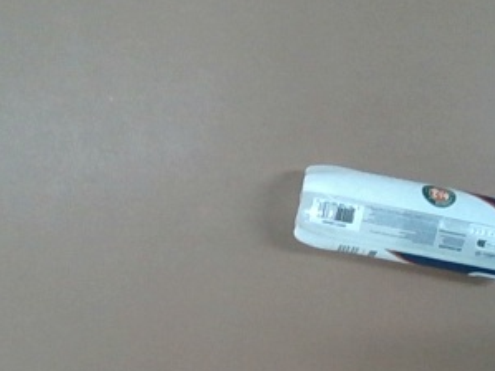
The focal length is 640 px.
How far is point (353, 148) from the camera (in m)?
0.613
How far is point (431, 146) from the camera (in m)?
0.611
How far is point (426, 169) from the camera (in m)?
0.614
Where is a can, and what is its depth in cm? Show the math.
Location: (356, 212)
Edge pixels: (415, 263), (430, 185)
Apparent size = sqrt((430 - 415)**2 + (263 - 185)**2) = 79 px
Actual size ~ 6.9 cm
Depth = focal length * actual size / apparent size = 640 * 6.9 / 79 = 55.9 cm
